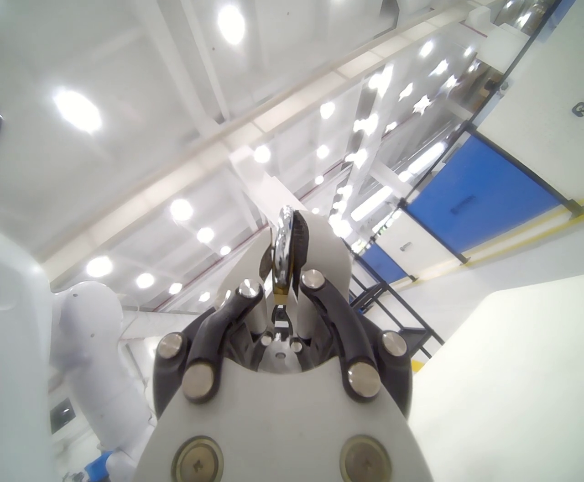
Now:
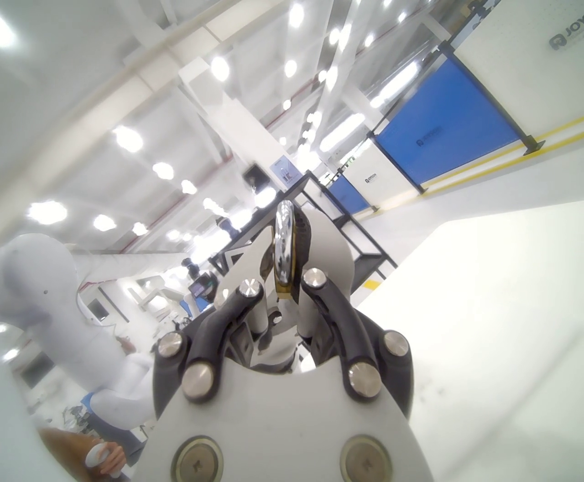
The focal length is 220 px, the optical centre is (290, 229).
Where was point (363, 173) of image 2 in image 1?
[397, 241]
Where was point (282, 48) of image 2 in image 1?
[315, 136]
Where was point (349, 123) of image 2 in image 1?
[379, 194]
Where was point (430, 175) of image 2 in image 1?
[471, 244]
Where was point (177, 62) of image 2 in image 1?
[228, 148]
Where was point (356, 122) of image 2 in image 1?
[385, 194]
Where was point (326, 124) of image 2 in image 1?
[357, 196]
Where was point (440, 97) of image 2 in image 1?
[468, 168]
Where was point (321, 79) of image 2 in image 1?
[349, 160]
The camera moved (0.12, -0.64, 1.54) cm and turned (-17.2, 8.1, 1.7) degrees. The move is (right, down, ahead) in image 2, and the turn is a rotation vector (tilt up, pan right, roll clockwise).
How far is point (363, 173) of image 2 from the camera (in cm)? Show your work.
Match in image 1: (397, 241)
Lens distortion: small
Without the rotation = (397, 241) rotated by (17.2, -8.1, -1.7) degrees = (363, 172)
Disparity in y = 172 − 173 = -1 px, too small to triangulate
Depth by eye ≈ 375.5 cm
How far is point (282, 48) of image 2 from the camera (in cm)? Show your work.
Match in image 1: (315, 136)
Lens distortion: too large to triangulate
Depth by eye ≈ 316.0 cm
